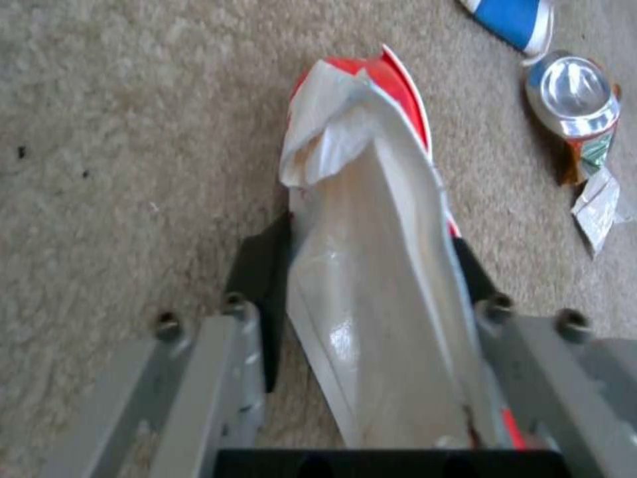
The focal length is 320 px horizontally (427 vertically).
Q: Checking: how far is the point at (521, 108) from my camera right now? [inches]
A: 11.3
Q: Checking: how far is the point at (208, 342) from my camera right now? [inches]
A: 2.8
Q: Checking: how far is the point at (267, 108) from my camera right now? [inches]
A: 5.5
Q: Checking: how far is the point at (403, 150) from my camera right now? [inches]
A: 4.3
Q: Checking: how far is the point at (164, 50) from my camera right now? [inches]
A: 4.7
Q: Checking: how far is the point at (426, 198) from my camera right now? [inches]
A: 4.2
